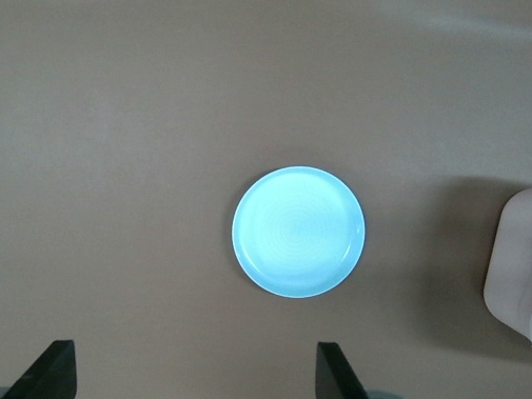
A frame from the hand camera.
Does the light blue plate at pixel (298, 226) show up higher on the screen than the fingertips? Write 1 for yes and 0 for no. 1
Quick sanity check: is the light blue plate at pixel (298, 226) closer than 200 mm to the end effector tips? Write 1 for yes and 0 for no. 0
